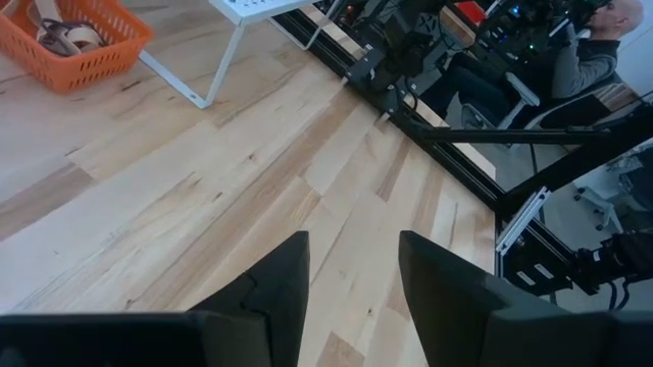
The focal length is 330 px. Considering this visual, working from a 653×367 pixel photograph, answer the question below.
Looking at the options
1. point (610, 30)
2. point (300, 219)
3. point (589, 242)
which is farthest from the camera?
point (589, 242)

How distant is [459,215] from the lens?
611 millimetres

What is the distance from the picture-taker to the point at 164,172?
34.0 cm

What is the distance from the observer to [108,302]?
254 mm

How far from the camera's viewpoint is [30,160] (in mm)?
279

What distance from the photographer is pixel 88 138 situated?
317 millimetres

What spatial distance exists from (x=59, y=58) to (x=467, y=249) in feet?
1.93

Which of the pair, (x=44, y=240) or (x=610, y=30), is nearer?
(x=44, y=240)

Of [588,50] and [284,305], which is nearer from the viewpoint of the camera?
[284,305]

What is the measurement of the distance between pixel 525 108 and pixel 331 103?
76.17 inches

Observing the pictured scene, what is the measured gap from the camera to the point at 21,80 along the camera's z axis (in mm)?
313

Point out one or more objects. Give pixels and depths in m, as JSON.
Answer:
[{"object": "orange basket", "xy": [77, 62], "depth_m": 0.298}]

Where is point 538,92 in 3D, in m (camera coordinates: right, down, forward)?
(1.256, -0.567, 1.963)

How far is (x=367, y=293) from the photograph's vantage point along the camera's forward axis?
39.5 cm

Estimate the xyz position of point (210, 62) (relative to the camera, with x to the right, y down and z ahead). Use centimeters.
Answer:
(-17.1, -17.9, 47.5)

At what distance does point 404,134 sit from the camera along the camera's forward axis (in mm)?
673

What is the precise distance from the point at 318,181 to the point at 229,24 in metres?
0.32

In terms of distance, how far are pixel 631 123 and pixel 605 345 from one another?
661 mm
